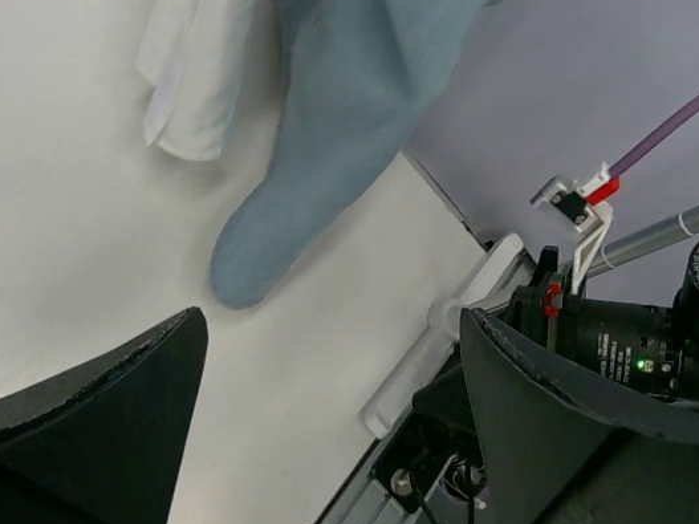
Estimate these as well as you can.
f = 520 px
(1) Is point (401, 499) located more distant from the camera compared to point (395, 141)?
A. No B. Yes
Solution: B
(2) how far is point (401, 499) from point (681, 273) in real life
A. 79 cm B. 45 cm
Solution: B
(3) How far is point (525, 242) away from point (395, 141)?
A. 47 cm B. 29 cm
Solution: A
(4) Tell me the distance from the viewpoint to point (251, 129).
A. 109 cm B. 186 cm C. 37 cm D. 64 cm
Solution: D
